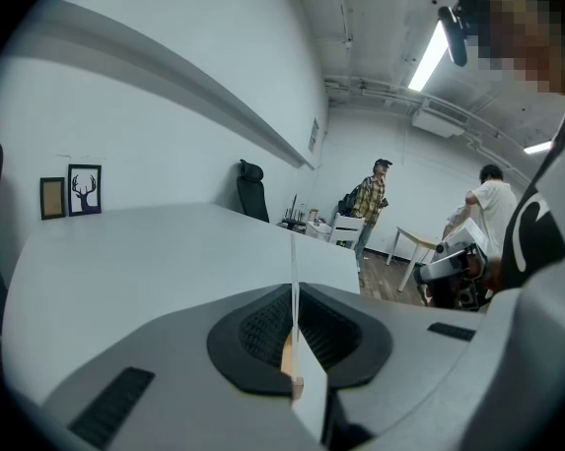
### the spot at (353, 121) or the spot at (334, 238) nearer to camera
The spot at (334, 238).

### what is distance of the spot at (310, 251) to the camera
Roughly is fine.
2 feet.

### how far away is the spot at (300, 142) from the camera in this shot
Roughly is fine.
6 feet.

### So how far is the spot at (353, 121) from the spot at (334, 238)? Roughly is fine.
9 feet.

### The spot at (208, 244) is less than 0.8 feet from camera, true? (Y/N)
N.

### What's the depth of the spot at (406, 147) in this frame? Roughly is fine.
7 feet.

